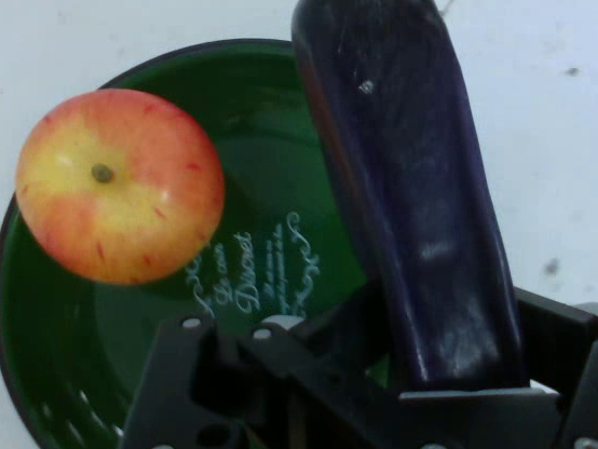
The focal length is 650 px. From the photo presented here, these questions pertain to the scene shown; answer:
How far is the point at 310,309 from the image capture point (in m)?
0.288

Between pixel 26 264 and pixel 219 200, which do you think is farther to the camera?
pixel 26 264

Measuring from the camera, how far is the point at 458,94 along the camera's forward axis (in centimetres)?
16.7

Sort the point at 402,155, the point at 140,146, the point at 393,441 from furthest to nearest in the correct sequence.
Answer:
the point at 140,146, the point at 402,155, the point at 393,441

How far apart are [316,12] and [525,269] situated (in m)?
0.175

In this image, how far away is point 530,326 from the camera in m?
0.164

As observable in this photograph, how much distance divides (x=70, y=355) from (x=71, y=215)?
8.7cm

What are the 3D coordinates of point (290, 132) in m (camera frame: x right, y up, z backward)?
(-0.004, 0.043, -0.305)

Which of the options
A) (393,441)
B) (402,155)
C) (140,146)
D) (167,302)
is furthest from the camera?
(167,302)

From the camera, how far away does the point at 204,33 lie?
1.069 ft

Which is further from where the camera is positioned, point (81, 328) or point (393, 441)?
point (81, 328)

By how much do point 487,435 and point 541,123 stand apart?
226mm

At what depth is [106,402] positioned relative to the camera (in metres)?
0.292

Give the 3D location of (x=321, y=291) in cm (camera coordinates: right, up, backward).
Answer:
(1.0, -3.0, -28.9)

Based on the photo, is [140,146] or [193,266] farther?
[193,266]

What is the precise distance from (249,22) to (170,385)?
24.2 cm

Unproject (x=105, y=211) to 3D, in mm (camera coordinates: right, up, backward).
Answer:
(-70, 5, -240)

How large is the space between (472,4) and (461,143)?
0.179m

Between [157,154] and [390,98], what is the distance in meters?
0.110

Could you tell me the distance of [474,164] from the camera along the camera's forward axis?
167 millimetres

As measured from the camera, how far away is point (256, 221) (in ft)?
0.981

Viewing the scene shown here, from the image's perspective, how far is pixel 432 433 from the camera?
0.098 m

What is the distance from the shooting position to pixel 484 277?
0.161 metres
